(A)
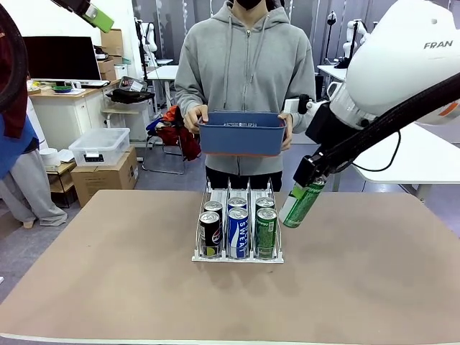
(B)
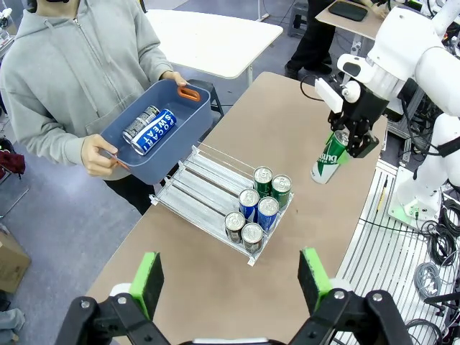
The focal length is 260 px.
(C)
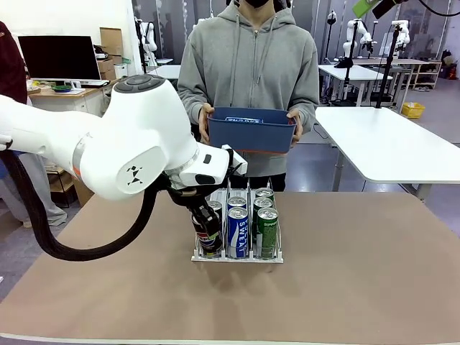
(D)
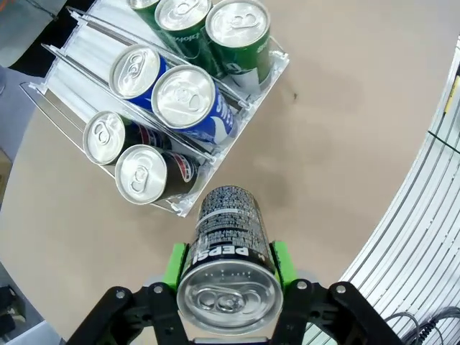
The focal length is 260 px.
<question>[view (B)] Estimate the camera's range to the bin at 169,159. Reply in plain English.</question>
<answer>From the lens, the bin at 169,159 is about 63.9 centimeters away.</answer>
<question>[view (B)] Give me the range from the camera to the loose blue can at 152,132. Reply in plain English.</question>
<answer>Measured from the camera, the loose blue can at 152,132 is 65.2 centimeters away.</answer>
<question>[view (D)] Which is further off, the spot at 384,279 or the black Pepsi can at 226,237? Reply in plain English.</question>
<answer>Between the spot at 384,279 and the black Pepsi can at 226,237, the object deeper in the scene is the spot at 384,279.</answer>
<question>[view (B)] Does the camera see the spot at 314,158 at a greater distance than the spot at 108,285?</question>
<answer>Yes.</answer>
